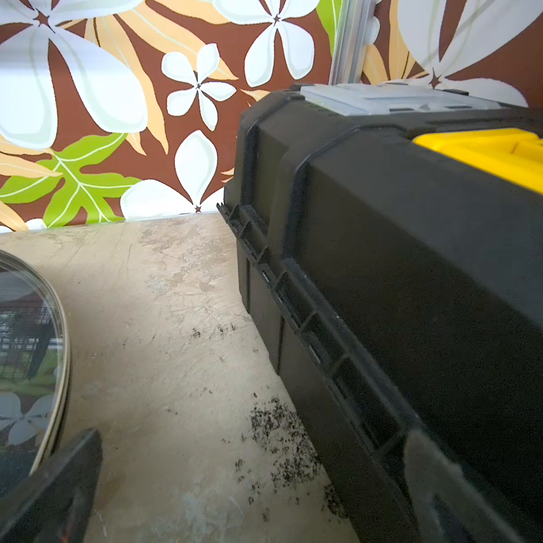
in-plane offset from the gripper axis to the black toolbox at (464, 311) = 60 millimeters to the right; 40 millimeters up
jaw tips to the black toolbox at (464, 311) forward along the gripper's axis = 10 millimeters
